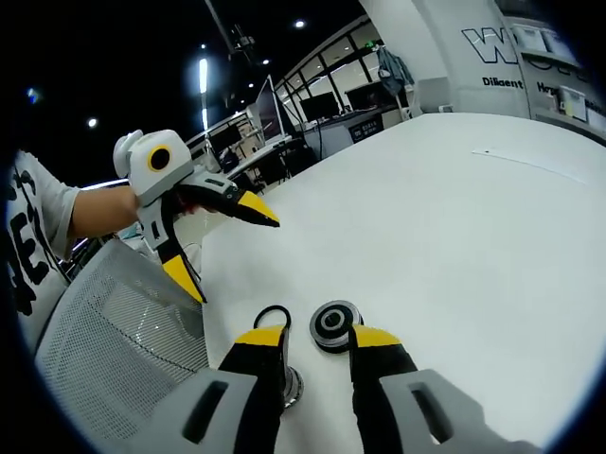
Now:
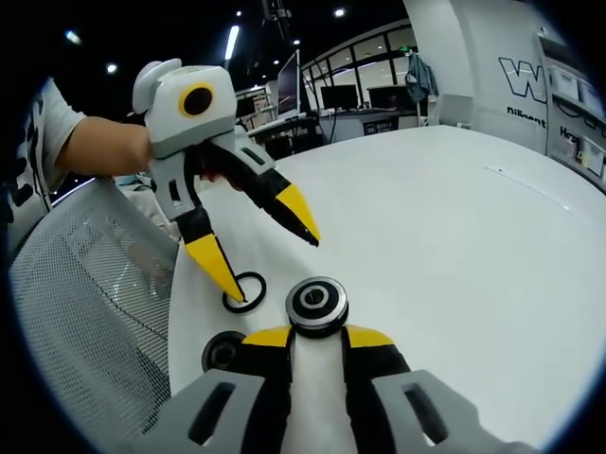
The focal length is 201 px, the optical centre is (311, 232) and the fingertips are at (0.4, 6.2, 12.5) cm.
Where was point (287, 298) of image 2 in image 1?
[310, 323]
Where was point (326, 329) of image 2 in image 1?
[345, 344]
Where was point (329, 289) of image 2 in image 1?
[345, 311]
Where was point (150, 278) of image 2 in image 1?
[181, 324]
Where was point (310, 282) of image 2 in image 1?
[327, 307]
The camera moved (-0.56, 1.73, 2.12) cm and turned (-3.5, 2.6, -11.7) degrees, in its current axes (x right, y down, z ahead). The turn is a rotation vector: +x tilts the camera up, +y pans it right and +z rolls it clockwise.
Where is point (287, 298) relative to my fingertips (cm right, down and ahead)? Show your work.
In image 1: (310, 323)
Lens distortion: small
Corrected for the turn = (310, 323) rotated by (3.5, -2.6, 11.7) degrees = (284, 306)
Parallax in y = 306 - 298 = 8 px, too small to triangulate
Depth ≈ 13.5 cm
Right of the camera ≈ -1.7 cm
Down from the camera ≈ 4.6 cm
Offset = (right, down, depth) - fingertips = (-1.7, 4.6, 13.5) - (0.4, 6.2, 12.5) = (-2.1, -1.6, 1.0) cm
Is that point where the fingertips would close? maybe
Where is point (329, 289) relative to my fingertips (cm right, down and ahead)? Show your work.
In image 1: (345, 311)
Lens distortion: too large to triangulate
Depth ≈ 13.1 cm
Right of the camera ≈ 1.2 cm
Down from the camera ≈ 3.9 cm
Offset = (right, down, depth) - fingertips = (1.2, 3.9, 13.1) - (0.4, 6.2, 12.5) = (0.8, -2.3, 0.6) cm
Is that point where the fingertips would close? no
